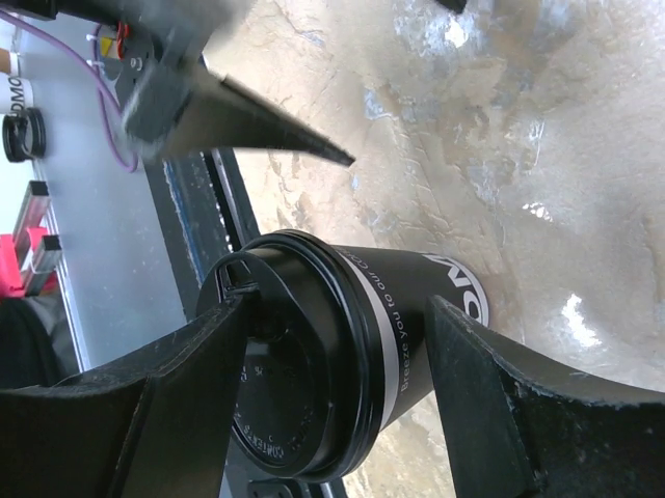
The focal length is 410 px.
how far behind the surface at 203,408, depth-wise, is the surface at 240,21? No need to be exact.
22 cm.
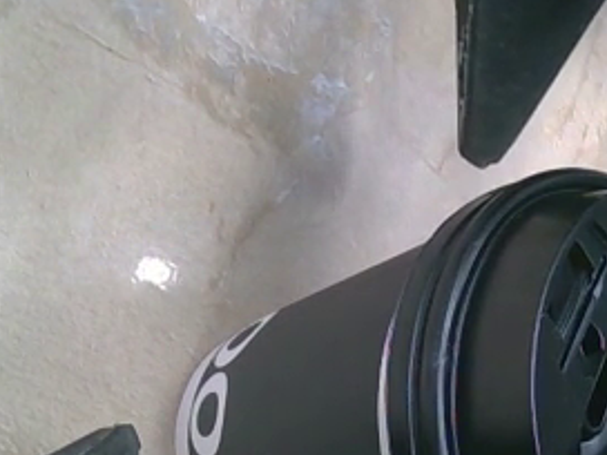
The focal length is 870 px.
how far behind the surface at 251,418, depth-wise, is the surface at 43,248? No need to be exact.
3 cm.
